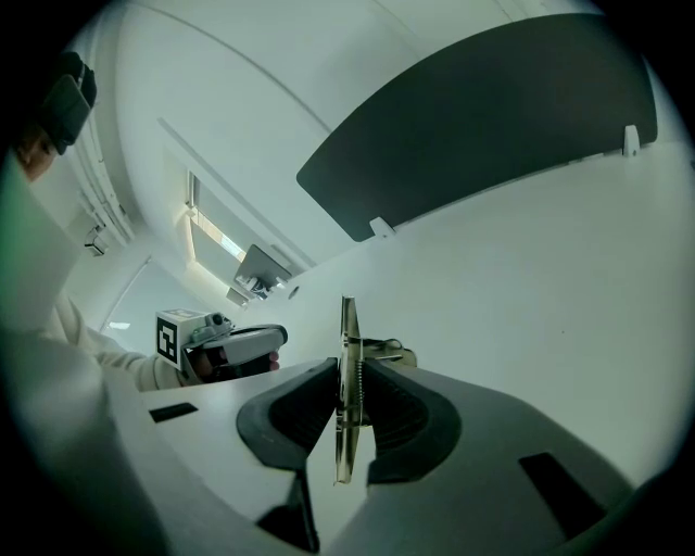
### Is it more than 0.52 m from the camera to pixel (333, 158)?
No.

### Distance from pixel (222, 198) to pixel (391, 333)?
0.868 m.

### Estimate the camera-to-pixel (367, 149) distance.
0.272 m.

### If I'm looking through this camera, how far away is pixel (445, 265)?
0.246 m.

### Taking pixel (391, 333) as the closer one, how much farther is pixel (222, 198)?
0.355 m.

